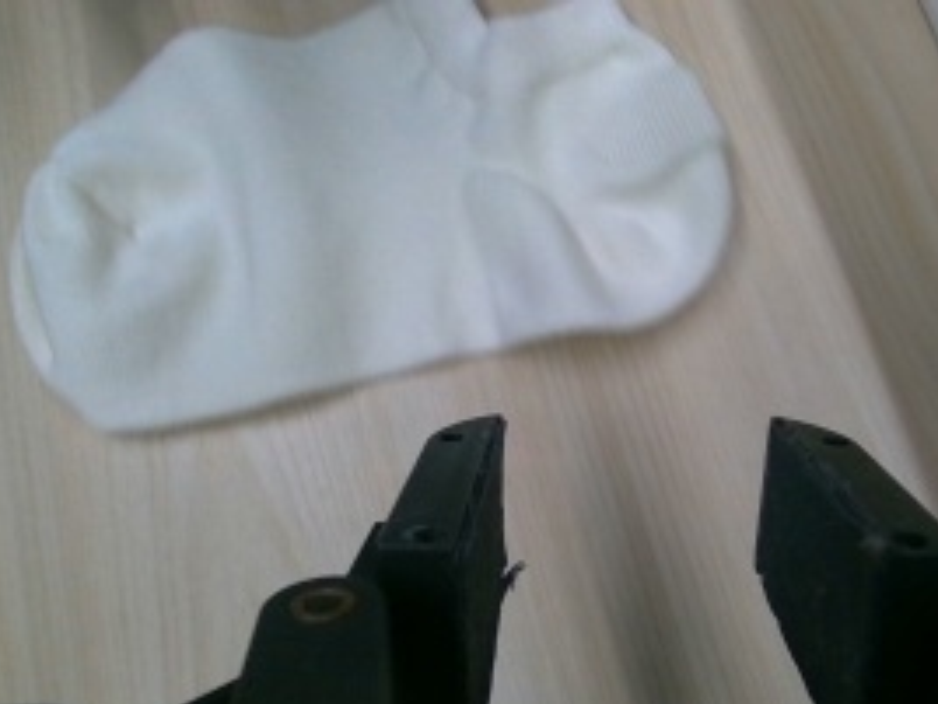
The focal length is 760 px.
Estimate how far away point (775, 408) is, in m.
0.154
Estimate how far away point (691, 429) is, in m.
0.154
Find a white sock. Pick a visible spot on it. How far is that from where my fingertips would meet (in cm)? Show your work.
Where the fingertips would meet: at (618, 478), depth ~ 11.2 cm
White sock: at (393, 194), depth ~ 16.6 cm
Ahead = object depth - fingertip depth = 16.6 - 11.2 = 5.4 cm
Right of the fingertips ~ -4.5 cm
Down from the fingertips ~ -5.8 cm
Distance = sqrt(ahead**2 + right**2 + down**2) = sqrt(5.4**2 + (-4.5)**2 + (-5.8)**2) = 9.1 cm
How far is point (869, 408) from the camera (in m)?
0.153
